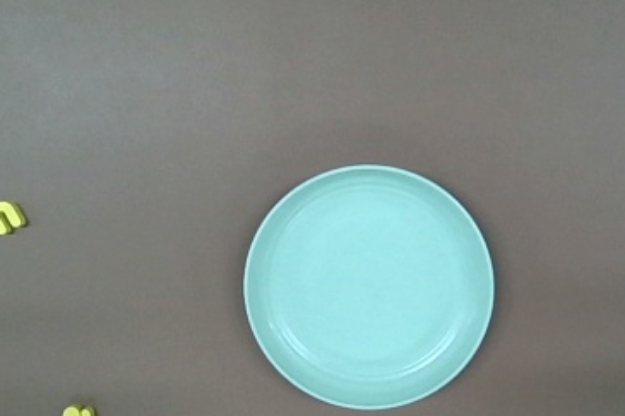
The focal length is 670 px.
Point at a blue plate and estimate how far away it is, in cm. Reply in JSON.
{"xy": [367, 276], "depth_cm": 54.4}
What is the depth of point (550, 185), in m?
0.53
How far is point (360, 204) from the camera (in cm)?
53.1
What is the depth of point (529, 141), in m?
0.53
